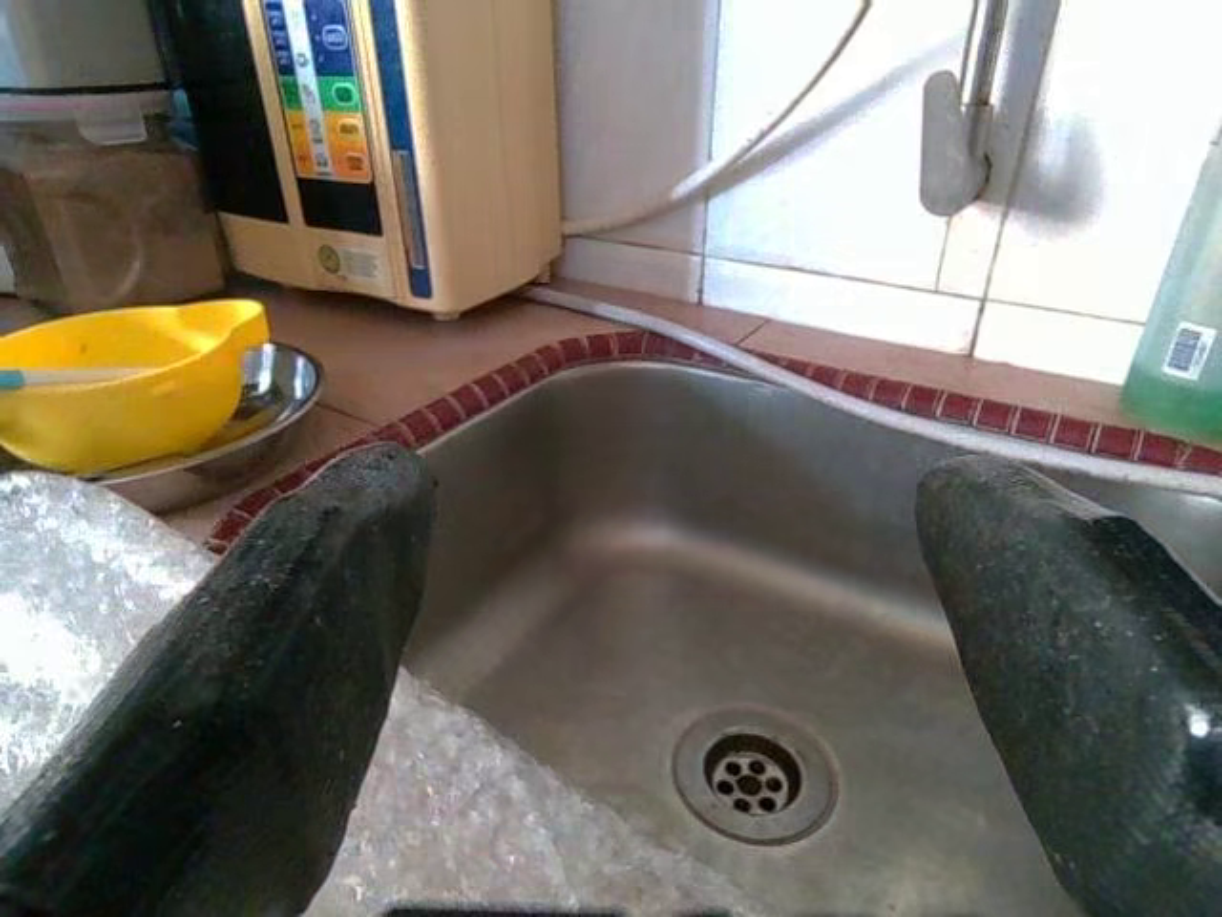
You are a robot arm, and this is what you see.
distance camera to the sink drain near (757, 778): 40 cm
estimated width of the sink drain near (757, 778): 8 cm
